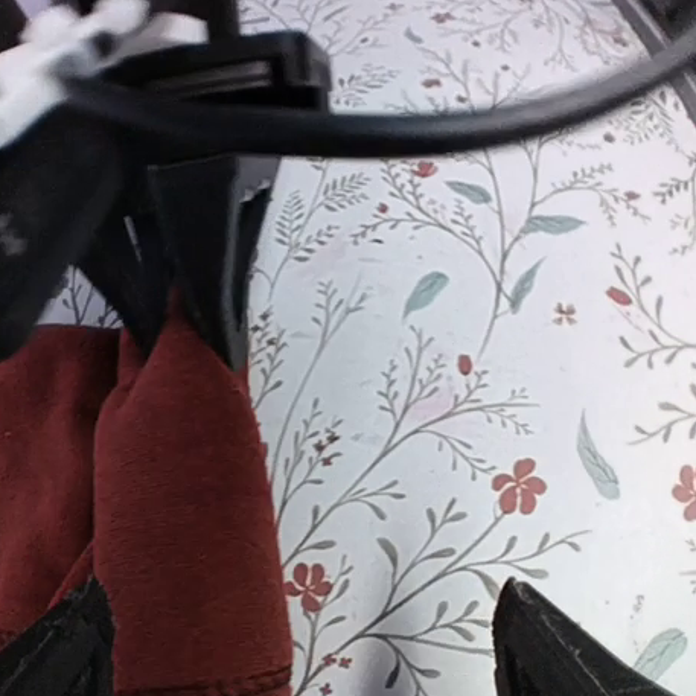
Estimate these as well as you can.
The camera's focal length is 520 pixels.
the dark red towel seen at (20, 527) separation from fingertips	13.7 centimetres.
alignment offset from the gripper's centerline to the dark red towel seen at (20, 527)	11.0 centimetres left, 4.9 centimetres down.
